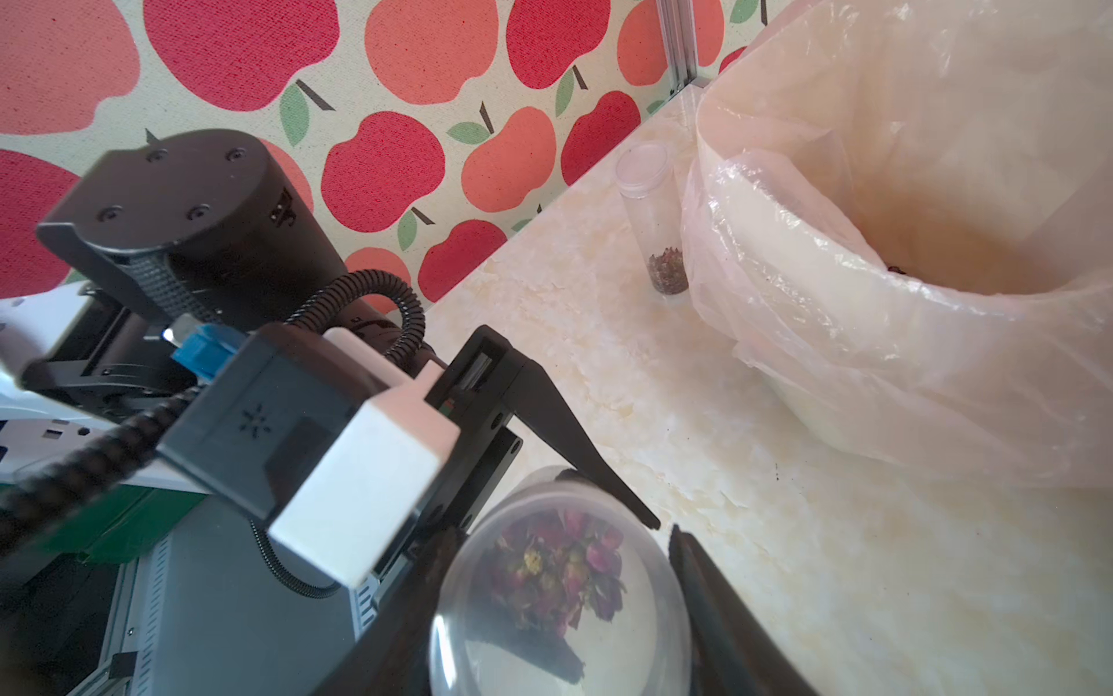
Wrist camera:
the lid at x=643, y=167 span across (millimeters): 54
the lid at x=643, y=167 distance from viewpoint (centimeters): 37.0
